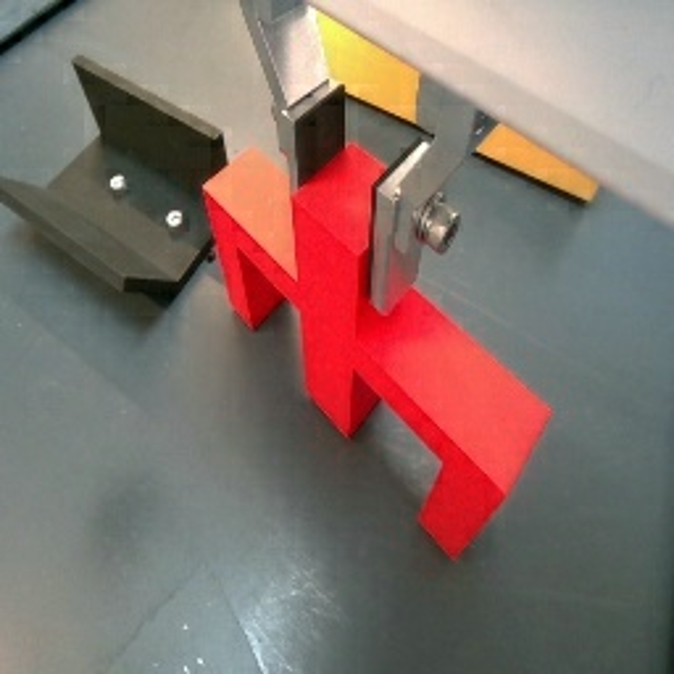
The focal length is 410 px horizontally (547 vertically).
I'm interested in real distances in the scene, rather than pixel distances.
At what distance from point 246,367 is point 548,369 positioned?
0.17 m

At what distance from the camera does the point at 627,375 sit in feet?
0.73

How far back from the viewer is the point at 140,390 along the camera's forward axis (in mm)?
220

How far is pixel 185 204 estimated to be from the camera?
26.8cm

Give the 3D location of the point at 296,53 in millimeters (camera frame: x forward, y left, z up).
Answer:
(127, 10, 66)

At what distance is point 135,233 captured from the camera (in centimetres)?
25.9

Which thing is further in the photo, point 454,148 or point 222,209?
point 222,209

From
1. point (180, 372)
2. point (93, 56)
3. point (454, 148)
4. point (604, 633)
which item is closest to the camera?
point (454, 148)

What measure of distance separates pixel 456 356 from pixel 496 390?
1.6 centimetres

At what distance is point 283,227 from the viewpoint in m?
0.18

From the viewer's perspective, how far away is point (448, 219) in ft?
0.38

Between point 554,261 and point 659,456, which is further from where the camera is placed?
point 554,261

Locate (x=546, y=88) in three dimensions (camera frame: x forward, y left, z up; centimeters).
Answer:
(6.3, -3.4, 2.9)

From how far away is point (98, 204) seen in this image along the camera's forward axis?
269 millimetres

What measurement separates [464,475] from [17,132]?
36.2cm

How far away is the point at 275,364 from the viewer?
22.7cm

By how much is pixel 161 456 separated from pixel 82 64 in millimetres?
199

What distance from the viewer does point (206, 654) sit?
0.17 m

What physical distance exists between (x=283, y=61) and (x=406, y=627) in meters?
0.17

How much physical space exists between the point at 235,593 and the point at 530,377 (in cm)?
17.1

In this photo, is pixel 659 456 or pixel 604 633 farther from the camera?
pixel 659 456

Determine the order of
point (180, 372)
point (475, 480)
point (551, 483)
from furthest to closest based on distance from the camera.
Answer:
point (180, 372), point (551, 483), point (475, 480)

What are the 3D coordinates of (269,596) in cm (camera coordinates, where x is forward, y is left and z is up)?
(17.9, 2.6, -8.6)
